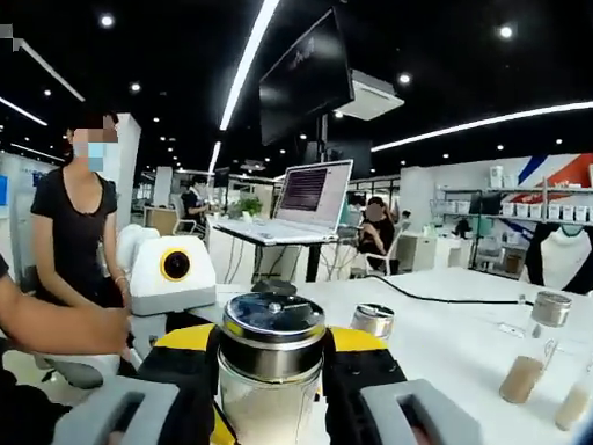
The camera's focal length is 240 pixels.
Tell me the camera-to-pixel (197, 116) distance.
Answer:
That's 4.5 meters.
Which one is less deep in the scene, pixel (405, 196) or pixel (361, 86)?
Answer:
The nearer one is pixel (361, 86).
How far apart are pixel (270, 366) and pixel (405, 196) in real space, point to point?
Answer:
About 5.9 meters apart.
